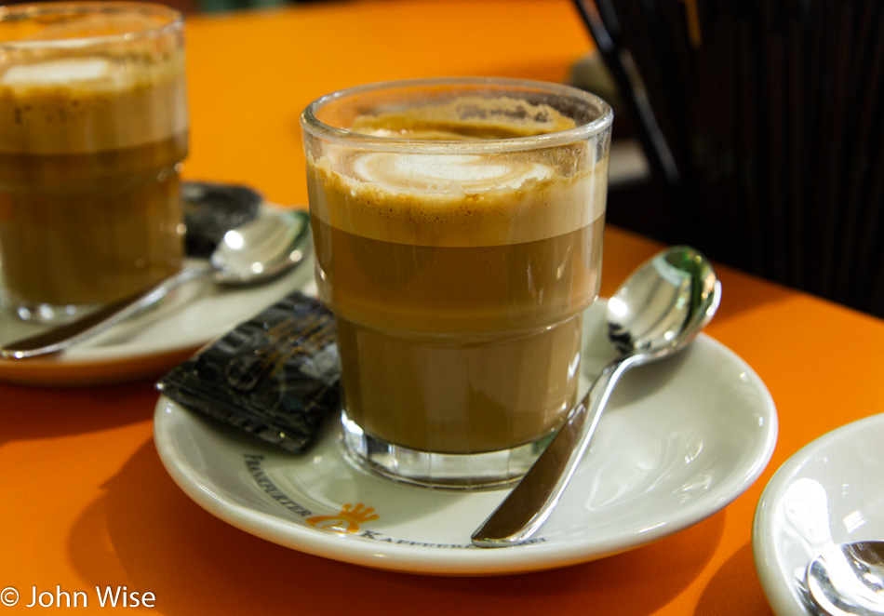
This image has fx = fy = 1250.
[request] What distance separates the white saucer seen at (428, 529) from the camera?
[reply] 26.2 cm
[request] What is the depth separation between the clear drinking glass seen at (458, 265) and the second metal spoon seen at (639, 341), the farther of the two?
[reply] 5.9 cm
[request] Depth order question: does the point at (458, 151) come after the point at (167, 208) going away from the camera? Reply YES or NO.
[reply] NO
